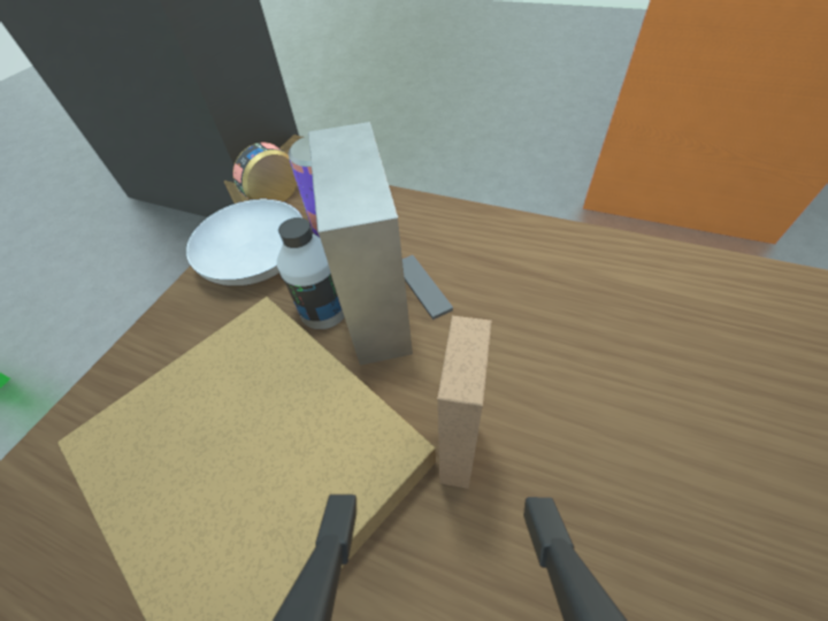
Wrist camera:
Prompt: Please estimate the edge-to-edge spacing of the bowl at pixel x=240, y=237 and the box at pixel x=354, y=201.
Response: 5 centimetres

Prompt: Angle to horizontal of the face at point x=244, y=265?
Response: 0°

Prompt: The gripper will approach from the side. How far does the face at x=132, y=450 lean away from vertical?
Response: 90°

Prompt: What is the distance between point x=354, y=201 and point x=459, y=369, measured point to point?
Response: 15 centimetres

